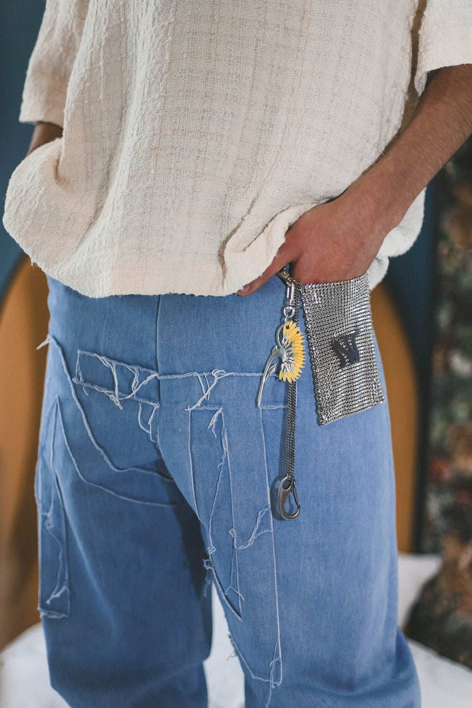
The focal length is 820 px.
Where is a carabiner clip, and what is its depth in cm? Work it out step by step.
Pixel: (285, 496)
Edge pixels: (286, 476), (289, 520)
Apparent size = √((289 − 286)² + (520 − 476)²) = 44 px
Real size ≈ 4.3 cm
Depth = focal length × real size ÷ apparent size = 820 × 4.3 ÷ 44 = 80.1 cm
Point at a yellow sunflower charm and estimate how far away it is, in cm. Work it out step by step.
Pixel: (286, 355)
Edge pixels: (259, 406), (297, 325)
Apparent size = √((297 − 259)² + (406 − 325)²) = 89 px
Real size ≈ 8.9 cm
Depth = focal length × real size ÷ apparent size = 820 × 8.9 ÷ 89 = 82.0 cm
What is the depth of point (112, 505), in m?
0.966
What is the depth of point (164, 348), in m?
0.828
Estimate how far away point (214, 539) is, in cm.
84.3
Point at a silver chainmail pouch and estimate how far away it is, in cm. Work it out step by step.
Pixel: (341, 347)
Edge pixels: (334, 283), (348, 415)
Apparent size = √((348 − 334)² + (415 − 283)²) = 133 px
Real size ≈ 13.7 cm
Depth = focal length × real size ÷ apparent size = 820 × 13.7 ÷ 133 = 84.5 cm
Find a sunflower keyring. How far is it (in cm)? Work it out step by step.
Pixel: (289, 374)
Edge pixels: (287, 270), (287, 518)
Apparent size = 518 − 270 = 248 px
Real size ≈ 24.6 cm
Depth = focal length × real size ÷ apparent size = 820 × 24.6 ÷ 248 = 81.3 cm
